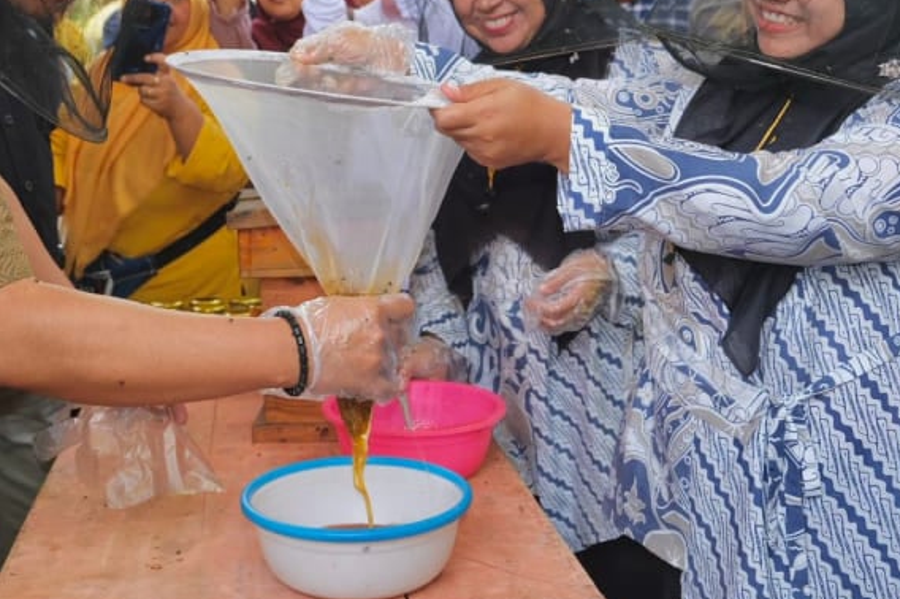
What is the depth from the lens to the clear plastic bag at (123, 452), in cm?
228.9
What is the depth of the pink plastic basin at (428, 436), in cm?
236.3
